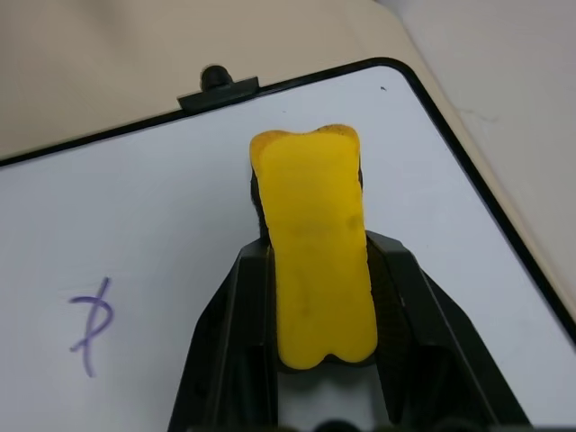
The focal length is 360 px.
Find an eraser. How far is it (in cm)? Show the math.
Pixel: (316, 251)
Edge pixels: (303, 133), (324, 358)
Apparent span = √((324 − 303)² + (358 − 133)²) = 226 px
Actual span ≈ 6.0 cm
Distance from the camera = focal length × actual span ÷ apparent span = 360 × 6.0 ÷ 226 = 9.6 cm
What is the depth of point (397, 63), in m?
0.14
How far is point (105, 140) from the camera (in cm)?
13.2
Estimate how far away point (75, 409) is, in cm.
10.0
